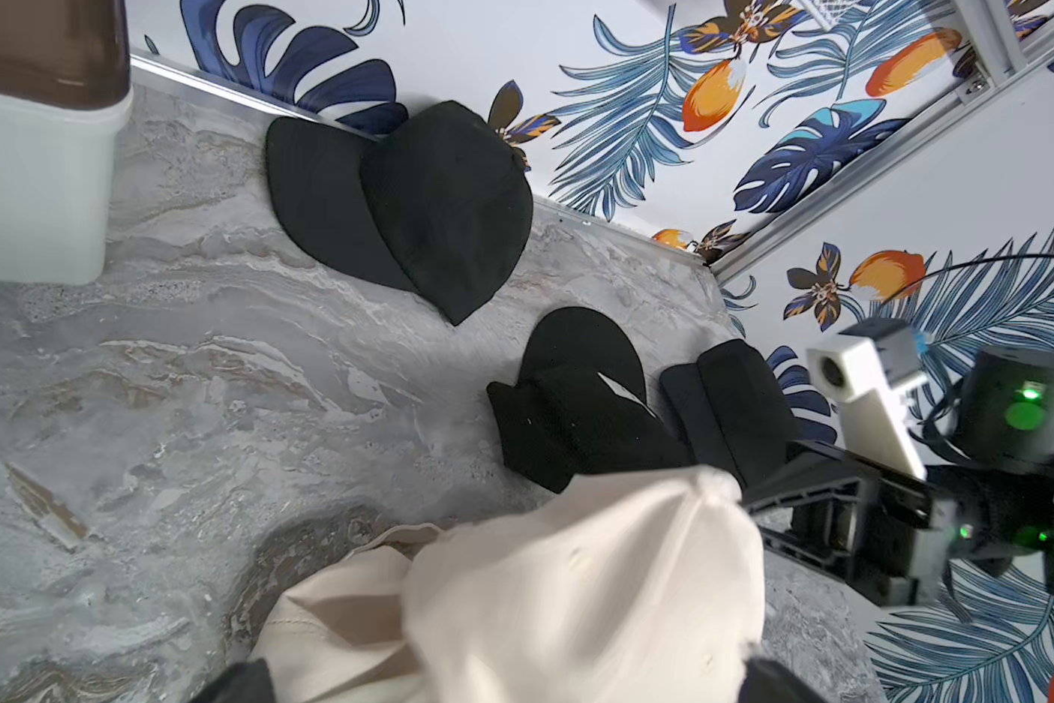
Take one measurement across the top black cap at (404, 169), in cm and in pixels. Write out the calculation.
True span ~ 15.7 cm
Edge pixels: (355, 276), (434, 106)
Span in the image = sqrt((434 - 355)**2 + (276 - 106)**2) = 187 px
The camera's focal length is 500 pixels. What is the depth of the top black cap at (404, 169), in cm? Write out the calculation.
Distance = focal length * true span / span in the image = 500 * 15.7 / 187 = 42.0 cm
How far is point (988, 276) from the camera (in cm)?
63.8
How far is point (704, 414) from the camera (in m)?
0.609
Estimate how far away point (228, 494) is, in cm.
29.7
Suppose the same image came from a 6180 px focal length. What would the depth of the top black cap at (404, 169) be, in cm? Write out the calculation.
Distance = focal length * true span / span in the image = 6180 * 15.7 / 187 = 518.9 cm
